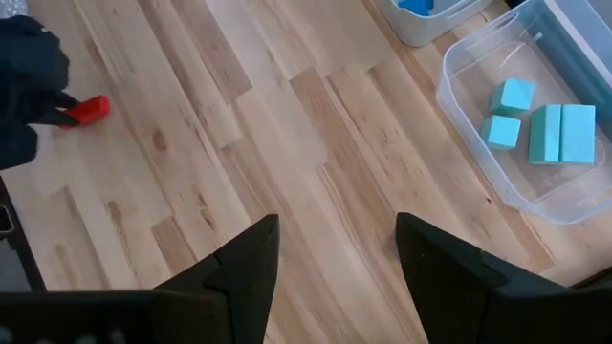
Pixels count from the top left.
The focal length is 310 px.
Question: Let me know the depth of the red bar @ 91,109. I need it in cm. Answer in a sentence.
Answer: The distance between the lens and the red bar @ 91,109 is 41.9 cm.

Question: Identify the one closer to the camera: point 470,203 or point 101,211. Answer in a sentence.
Answer: When point 470,203 and point 101,211 are compared by distance to the camera, the closer is point 470,203.

Question: Find the distance between point 262,173 and the camera. I need it in cm. Answer in a sentence.
Answer: The z-distance from the camera to point 262,173 is 40.4 cm.

Question: how far away is point 172,98 from the camera in this shot
I need it in cm. Answer in a sentence.
Answer: Seen from the camera, point 172,98 lies at a depth of 43.1 cm.

Question: Guess how far point 262,175 is from the lens. I need it in cm. Answer in a sentence.
Answer: Point 262,175 has a depth from the camera of 40.4 cm.

Question: Find out if point 391,288 is farther than 60 cm from the camera
Yes or no?
Answer: no

Question: How far from the red bar @ 91,109 is point 391,288 (cm)? Answer in a sentence.
Answer: Between point 391,288 and the red bar @ 91,109, the distance is 46.0 cm.

